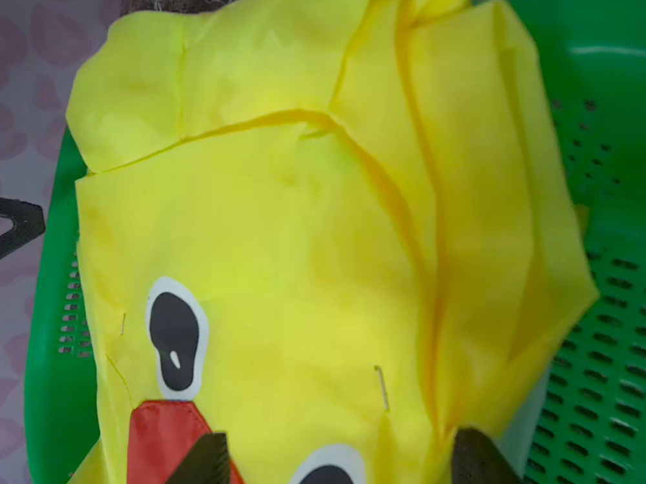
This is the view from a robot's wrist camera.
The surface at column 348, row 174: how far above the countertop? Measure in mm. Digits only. 106
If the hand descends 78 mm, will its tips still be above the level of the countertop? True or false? True
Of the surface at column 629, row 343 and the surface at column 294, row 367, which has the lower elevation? surface at column 629, row 343
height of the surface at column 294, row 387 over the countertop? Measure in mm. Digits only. 77
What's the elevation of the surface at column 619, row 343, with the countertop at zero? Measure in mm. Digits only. 0
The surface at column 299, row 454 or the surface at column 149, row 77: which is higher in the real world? surface at column 149, row 77
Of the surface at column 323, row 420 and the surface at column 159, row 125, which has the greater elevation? surface at column 159, row 125
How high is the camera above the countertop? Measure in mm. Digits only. 186
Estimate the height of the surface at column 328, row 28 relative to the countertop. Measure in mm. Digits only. 106
